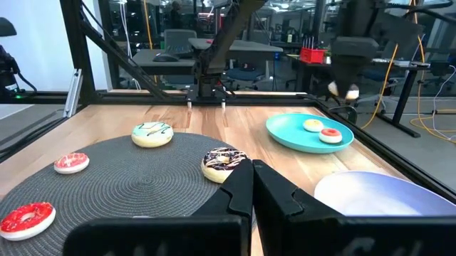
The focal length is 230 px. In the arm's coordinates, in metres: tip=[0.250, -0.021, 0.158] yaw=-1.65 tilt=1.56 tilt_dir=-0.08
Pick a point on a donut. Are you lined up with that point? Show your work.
Donut: pixel (29, 220)
Going straight down, the gripper lands: below the image
Offset right in the image ≈ -0.246 m
Offset up in the image ≈ 0.116 m
Image right, in the arm's axes = (cos(yaw), sin(yaw)) = (cos(-1.65), sin(-1.65)) = (-0.079, -0.997)
Image up, in the arm's axes = (-sin(yaw), cos(yaw)) = (0.997, -0.079)
Move = offset right * image right + offset up * image up = -0.246 * (-0.079, -0.997) + 0.116 * (0.997, -0.079) = (0.135, 0.236) m
Goal = tip + move = (0.250, -0.021) + (0.135, 0.236) = (0.385, 0.215) m
Distance to move = sqrt(0.135^2 + 0.236^2) = 0.272 m
Lined up (within 0.02 m)? 0.272 >= 0.02, so no
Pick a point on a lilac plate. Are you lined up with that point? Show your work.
Lilac plate: pixel (360, 193)
Going straight down, the gripper lands: below the image
Offset right in the image ≈ 0.199 m
Offset up in the image ≈ 0.210 m
Image right, in the arm's axes = (cos(yaw), sin(yaw)) = (cos(-1.65), sin(-1.65)) = (-0.079, -0.997)
Image up, in the arm's axes = (-sin(yaw), cos(yaw)) = (0.997, -0.079)
Move = offset right * image right + offset up * image up = 0.199 * (-0.079, -0.997) + 0.210 * (0.997, -0.079) = (0.194, -0.215) m
Goal = tip + move = (0.250, -0.021) + (0.194, -0.215) = (0.444, -0.236) m
Distance to move = sqrt(0.194^2 + (-0.215)^2) = 0.290 m
Lined up (within 0.02 m)? 0.290 >= 0.02, so no
